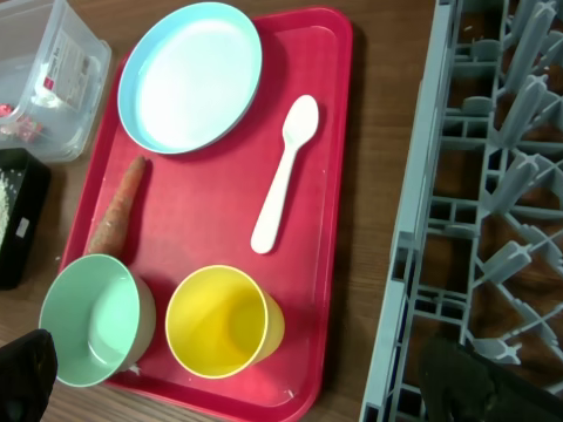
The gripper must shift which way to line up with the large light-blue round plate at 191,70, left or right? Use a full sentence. Compared with the jaws, the large light-blue round plate at 191,70 is off to the left.
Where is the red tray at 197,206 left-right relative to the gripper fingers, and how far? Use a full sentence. The TCP must translate sideways to align with the red tray at 197,206, by 1.7 in left.
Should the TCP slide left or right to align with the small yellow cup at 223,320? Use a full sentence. Measured against the claw, the small yellow cup at 223,320 lies left.
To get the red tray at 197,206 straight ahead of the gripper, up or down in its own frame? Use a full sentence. For pointing at the red tray at 197,206, the required vertical shift in gripper coordinates is down.
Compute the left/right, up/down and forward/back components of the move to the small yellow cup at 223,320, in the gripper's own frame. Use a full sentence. In the gripper's own frame, the offset from the fingertips to the small yellow cup at 223,320 is 0.5 in left, 6.1 in down and 7.5 in forward.
